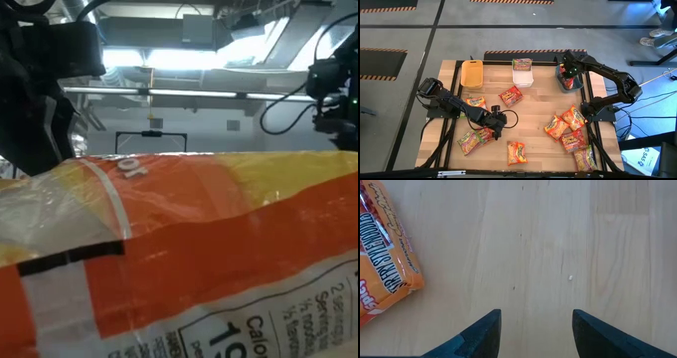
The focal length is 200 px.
three-part gripper move to the orange packet @ 364,250 - 13.1 cm to the left / 2.7 cm up / 5.4 cm forward.
